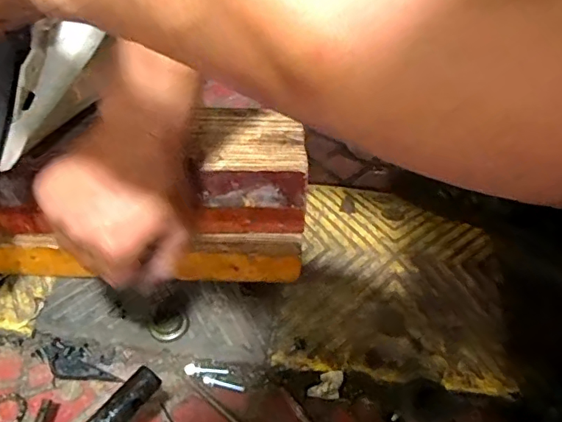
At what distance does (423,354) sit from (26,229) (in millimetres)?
427

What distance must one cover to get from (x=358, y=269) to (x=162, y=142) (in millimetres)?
300

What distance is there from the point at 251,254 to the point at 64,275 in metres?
0.211

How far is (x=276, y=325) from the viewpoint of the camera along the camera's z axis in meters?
0.536

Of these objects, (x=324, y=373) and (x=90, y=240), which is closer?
(x=90, y=240)

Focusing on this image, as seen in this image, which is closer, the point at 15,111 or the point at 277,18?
the point at 277,18

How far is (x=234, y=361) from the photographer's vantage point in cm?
51.1

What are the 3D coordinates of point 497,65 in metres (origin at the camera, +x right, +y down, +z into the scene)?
(0.069, -0.046, 0.161)

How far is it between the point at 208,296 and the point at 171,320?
47mm

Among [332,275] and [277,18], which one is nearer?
[277,18]

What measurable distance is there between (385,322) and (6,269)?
41.3 cm

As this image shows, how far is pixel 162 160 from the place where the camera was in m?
0.367

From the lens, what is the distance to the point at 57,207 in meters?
0.357

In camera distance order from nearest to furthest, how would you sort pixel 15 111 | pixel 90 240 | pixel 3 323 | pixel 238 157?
pixel 90 240
pixel 15 111
pixel 238 157
pixel 3 323

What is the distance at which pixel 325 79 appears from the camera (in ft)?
0.585

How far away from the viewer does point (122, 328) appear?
53.4 centimetres

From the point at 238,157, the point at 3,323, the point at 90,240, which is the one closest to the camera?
the point at 90,240

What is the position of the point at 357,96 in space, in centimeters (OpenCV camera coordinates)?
(2.7, -4.0, 17.7)

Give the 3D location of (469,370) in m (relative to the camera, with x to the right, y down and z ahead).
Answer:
(0.188, 0.158, 0.497)

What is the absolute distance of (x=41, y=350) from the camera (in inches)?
20.58

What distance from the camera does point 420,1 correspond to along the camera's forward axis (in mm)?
165

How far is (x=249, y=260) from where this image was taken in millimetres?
531

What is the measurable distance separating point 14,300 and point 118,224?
273 mm
